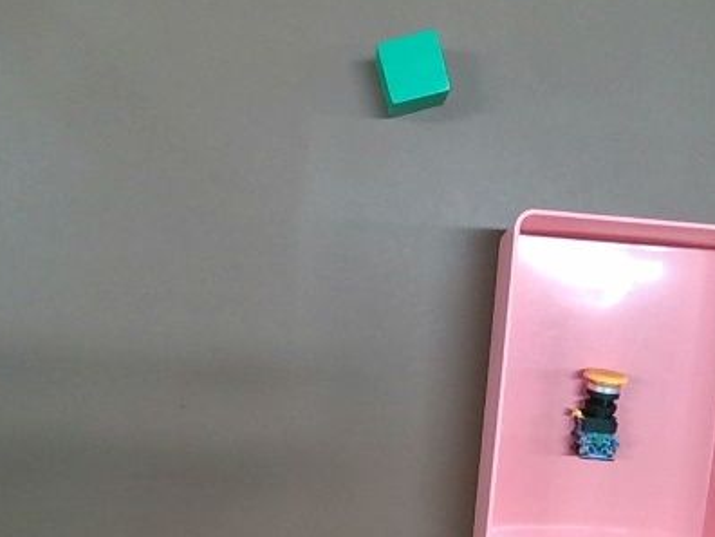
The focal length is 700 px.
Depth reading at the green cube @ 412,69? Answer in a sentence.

The green cube @ 412,69 appears at a camera distance of 0.560 m.

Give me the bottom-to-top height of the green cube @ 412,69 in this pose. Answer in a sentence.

The green cube @ 412,69 stands 0.047 m high.

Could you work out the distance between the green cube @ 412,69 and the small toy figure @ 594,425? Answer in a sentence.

Between the green cube @ 412,69 and the small toy figure @ 594,425, the distance is 0.342 m.

